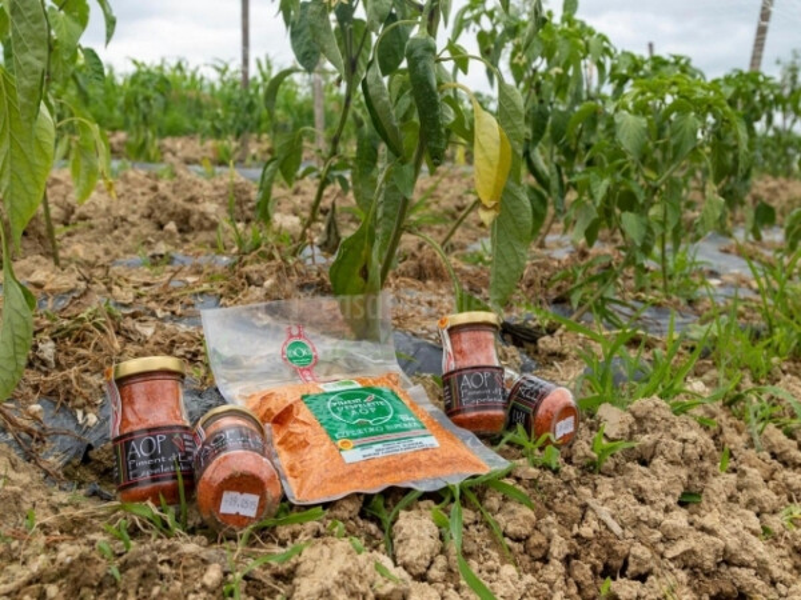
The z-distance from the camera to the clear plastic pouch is 101 centimetres.
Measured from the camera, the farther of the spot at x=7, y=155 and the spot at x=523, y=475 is the spot at x=523, y=475.
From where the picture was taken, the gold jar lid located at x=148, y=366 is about 93 centimetres away.
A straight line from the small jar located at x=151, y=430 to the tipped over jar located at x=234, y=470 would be 8 centimetres long.
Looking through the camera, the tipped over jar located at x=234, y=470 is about 87 centimetres away.
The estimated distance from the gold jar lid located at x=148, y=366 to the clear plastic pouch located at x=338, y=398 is 16 centimetres.
